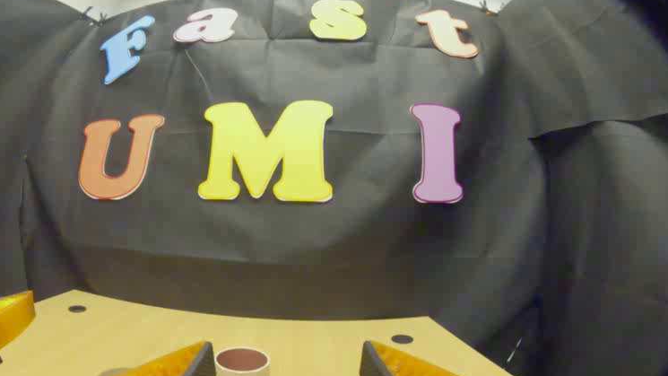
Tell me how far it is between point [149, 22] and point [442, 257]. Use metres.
1.412
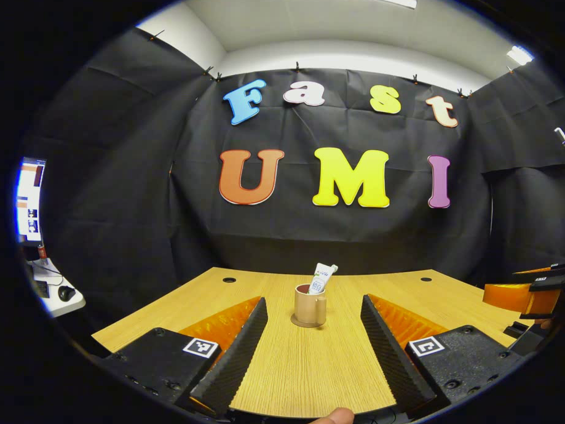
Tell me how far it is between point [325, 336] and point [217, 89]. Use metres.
1.361
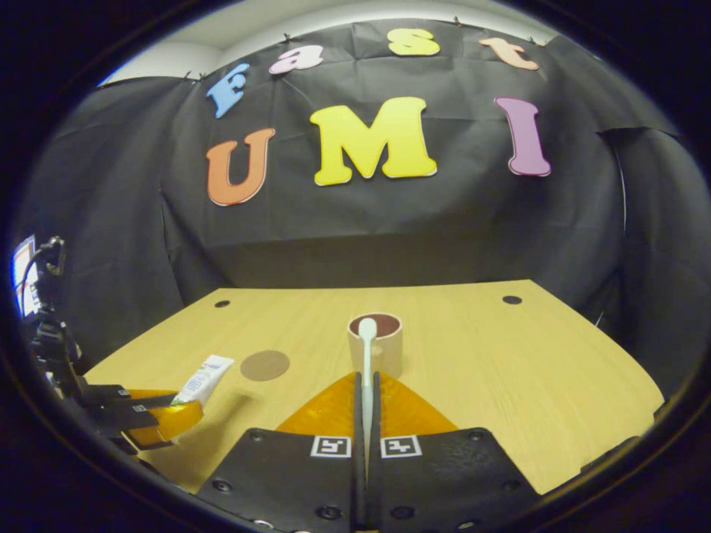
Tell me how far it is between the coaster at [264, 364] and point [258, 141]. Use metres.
0.782
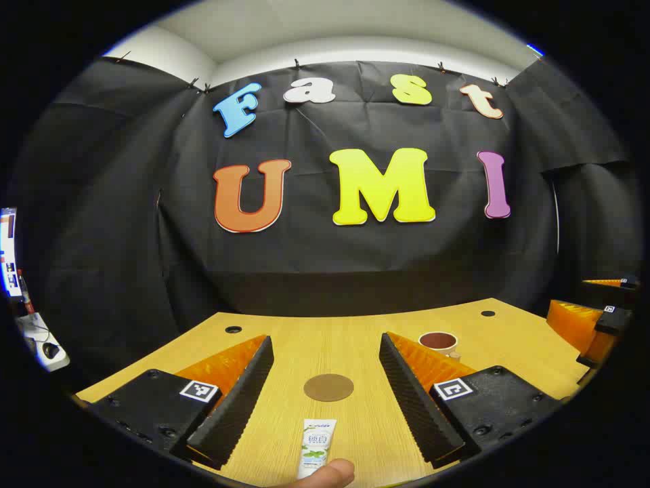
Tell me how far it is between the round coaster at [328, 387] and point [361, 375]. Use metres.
0.073
